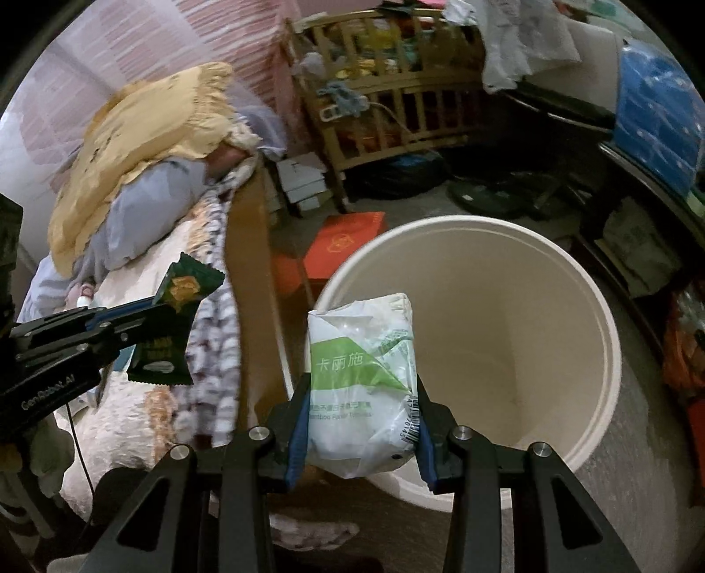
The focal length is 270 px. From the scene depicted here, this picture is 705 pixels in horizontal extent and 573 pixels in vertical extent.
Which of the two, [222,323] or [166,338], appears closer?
[166,338]

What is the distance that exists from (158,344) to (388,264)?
220 millimetres

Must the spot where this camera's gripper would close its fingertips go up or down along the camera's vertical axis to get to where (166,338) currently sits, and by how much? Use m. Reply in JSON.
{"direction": "up", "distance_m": 0.020}

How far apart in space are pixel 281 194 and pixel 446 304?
92.7 cm

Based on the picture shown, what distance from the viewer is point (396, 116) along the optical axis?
82.0 cm

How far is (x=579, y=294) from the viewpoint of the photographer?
0.190 meters

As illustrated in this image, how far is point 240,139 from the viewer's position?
0.434 meters

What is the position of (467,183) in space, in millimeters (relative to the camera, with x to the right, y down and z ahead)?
(482, -553, 1001)

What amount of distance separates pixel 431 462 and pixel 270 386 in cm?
15.8

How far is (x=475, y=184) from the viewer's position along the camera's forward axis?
98.8 centimetres

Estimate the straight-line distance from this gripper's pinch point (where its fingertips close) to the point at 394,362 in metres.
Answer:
0.036

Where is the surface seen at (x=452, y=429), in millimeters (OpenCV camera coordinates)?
(32, 38, 79)

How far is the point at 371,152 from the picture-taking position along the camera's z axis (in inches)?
36.66

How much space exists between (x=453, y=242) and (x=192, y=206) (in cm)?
47.0

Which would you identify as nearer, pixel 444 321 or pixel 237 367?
pixel 237 367

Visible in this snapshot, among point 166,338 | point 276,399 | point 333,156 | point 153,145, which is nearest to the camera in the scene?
point 166,338

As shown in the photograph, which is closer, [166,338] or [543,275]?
[166,338]

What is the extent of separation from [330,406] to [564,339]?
257 mm

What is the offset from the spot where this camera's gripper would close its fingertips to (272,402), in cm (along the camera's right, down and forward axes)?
(-6.3, 3.1, 6.1)

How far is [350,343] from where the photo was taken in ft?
0.358

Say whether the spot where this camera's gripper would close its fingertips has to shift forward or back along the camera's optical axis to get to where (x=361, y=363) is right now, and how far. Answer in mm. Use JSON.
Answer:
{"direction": "back", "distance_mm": 27}

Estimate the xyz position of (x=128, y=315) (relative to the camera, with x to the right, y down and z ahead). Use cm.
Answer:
(-12.6, 0.2, 11.2)

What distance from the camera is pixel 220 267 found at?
28.0 cm

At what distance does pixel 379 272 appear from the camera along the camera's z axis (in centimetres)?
27.3

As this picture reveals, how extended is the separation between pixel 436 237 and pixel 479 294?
0.105 m

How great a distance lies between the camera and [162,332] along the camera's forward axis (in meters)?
0.136

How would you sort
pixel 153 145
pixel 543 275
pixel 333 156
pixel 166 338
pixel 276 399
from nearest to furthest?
pixel 166 338 < pixel 276 399 < pixel 543 275 < pixel 153 145 < pixel 333 156
